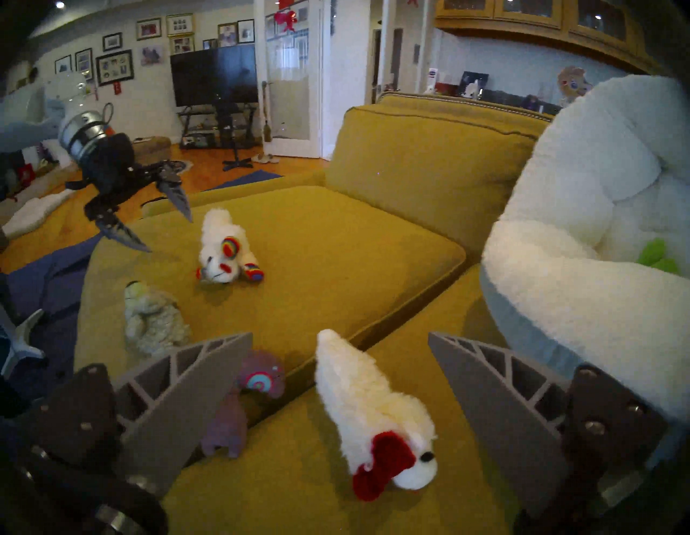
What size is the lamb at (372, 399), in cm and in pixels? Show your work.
Real span ≈ 13.0 cm
Edges: (352, 345), (405, 489)
Apparent span = √((405 − 352)² + (489 − 345)²) = 153 px
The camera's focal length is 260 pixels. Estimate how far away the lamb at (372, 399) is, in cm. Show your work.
Depth = focal length × real span ÷ apparent span = 260 × 13.0 ÷ 153 = 22.1 cm
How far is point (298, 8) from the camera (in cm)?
257.7
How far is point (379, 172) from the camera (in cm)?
71.5
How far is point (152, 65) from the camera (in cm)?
336.8
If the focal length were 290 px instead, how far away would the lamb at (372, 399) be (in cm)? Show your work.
Depth = focal length × real span ÷ apparent span = 290 × 13.0 ÷ 153 = 24.6 cm
